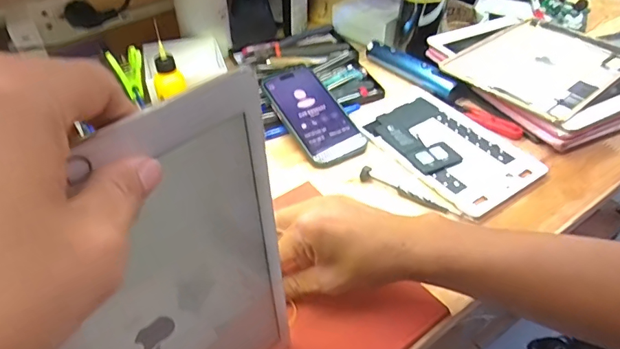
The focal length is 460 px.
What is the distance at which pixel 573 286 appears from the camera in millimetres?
317

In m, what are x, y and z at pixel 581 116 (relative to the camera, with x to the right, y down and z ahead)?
(0.374, -0.080, 0.641)

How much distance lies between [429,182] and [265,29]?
363 mm

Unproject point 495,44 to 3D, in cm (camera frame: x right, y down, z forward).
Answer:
(27.0, -18.9, 67.5)

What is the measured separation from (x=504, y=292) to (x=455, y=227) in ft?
0.186

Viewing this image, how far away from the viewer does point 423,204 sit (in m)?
0.470

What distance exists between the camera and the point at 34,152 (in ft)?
0.372

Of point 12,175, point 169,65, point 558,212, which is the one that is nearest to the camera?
point 12,175

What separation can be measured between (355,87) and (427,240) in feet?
1.016

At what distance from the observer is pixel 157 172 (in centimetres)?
18.2

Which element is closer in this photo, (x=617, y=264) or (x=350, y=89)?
(x=617, y=264)

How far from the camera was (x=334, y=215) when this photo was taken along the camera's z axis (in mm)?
341

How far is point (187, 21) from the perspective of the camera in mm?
639

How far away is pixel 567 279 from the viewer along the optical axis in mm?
318

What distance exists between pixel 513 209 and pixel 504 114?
14.6 centimetres

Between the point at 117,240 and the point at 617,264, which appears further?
the point at 617,264

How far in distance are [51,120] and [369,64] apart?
0.576 m

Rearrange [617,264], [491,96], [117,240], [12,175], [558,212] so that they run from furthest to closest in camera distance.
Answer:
[491,96]
[558,212]
[617,264]
[117,240]
[12,175]

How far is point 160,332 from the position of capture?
0.241 m

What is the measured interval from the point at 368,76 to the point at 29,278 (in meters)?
0.561

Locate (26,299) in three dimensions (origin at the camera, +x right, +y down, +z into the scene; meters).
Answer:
(-0.063, 0.028, 0.104)

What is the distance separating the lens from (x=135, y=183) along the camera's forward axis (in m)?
0.166

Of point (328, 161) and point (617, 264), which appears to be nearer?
point (617, 264)
